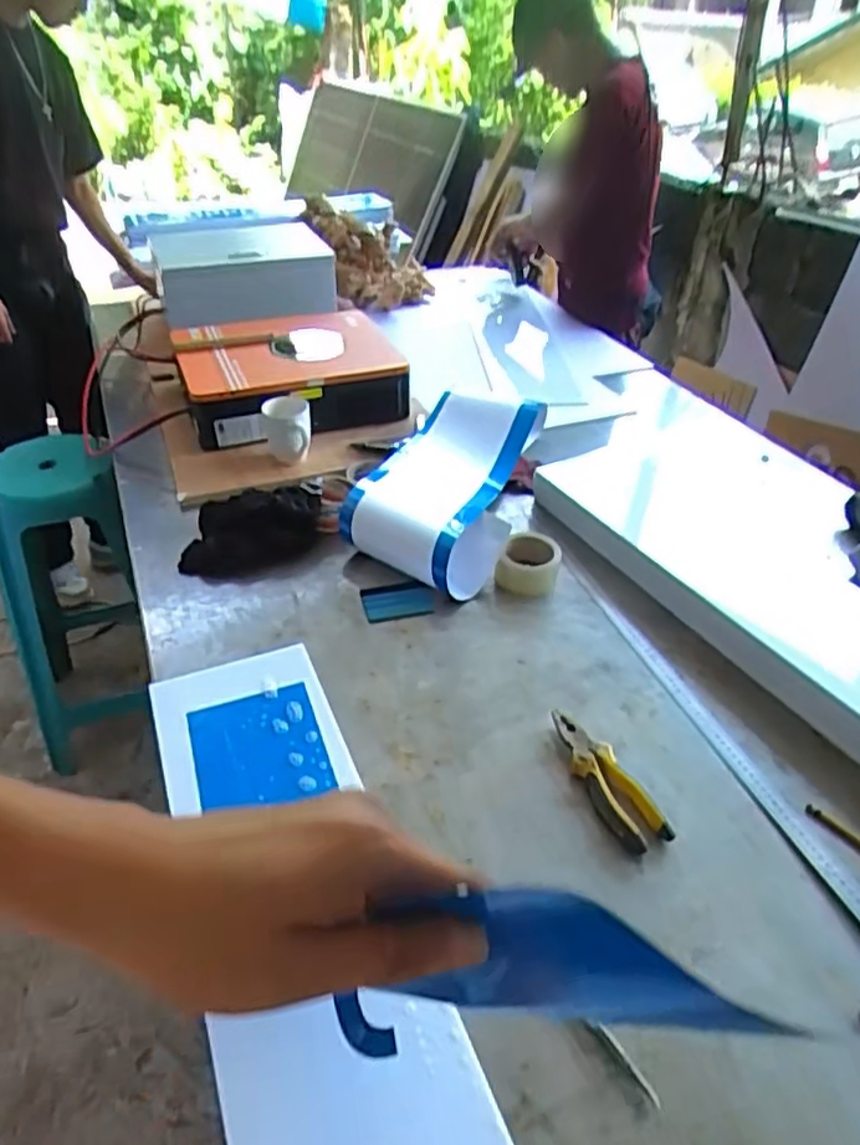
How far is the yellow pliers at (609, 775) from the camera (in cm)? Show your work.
Edge pixels: (551, 716), (647, 846)
True size parallel to the image plane ≈ 18.2 cm
Apparent size = √((647 − 551)² + (846 − 716)²) = 162 px
Focal length ≈ 740 px
Depth = focal length × true size ÷ apparent size = 740 × 18.2 ÷ 162 = 83.1 cm
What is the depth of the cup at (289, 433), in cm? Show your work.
Edge pixels: (287, 395), (287, 464)
True size parallel to the image plane ≈ 12.6 cm
Apparent size = 464 − 395 = 69 px
Depth = focal length × true size ÷ apparent size = 740 × 12.6 ÷ 69 = 135.1 cm
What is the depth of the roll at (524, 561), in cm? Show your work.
Edge pixels: (495, 566), (560, 565)
True size parallel to the image plane ≈ 9.7 cm
Apparent size = √((560 − 495)² + (566 − 565)²) = 65 px
Depth = focal length × true size ÷ apparent size = 740 × 9.7 ÷ 65 = 110.4 cm
